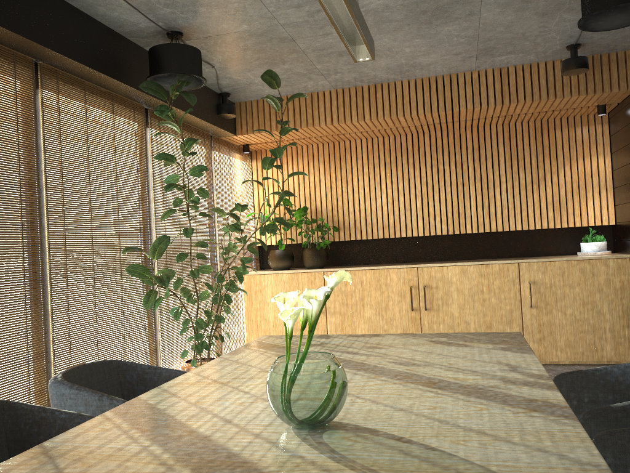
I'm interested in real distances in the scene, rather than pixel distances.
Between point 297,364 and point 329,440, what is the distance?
0.87 feet

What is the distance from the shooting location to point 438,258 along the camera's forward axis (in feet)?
25.2

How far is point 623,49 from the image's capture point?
586 centimetres

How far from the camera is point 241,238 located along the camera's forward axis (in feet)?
20.0

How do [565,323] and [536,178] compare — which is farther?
[536,178]

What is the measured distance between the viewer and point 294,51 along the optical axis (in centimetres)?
535

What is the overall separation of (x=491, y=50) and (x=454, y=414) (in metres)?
4.66

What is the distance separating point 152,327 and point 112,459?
377cm

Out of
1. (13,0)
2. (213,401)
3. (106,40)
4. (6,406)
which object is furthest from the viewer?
(106,40)

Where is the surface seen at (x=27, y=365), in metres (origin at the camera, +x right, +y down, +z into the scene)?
(-2.01, 0.90, 3.81)

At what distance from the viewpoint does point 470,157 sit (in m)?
7.40

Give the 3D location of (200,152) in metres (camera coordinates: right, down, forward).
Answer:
(-1.38, -1.02, 6.60)

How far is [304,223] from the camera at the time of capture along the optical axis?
7.50 meters

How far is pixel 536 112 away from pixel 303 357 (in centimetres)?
594

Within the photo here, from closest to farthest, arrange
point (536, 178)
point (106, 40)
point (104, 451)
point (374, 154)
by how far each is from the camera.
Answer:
1. point (104, 451)
2. point (106, 40)
3. point (536, 178)
4. point (374, 154)

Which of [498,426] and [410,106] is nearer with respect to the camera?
[498,426]

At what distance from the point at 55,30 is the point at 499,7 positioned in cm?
351

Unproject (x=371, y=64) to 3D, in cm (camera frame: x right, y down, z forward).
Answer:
(61, -185, 589)

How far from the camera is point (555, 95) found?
616 centimetres

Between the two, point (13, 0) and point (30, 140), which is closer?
point (13, 0)

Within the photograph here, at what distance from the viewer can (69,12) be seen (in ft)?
13.4

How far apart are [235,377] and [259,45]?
3463mm

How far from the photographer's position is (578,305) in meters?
6.49
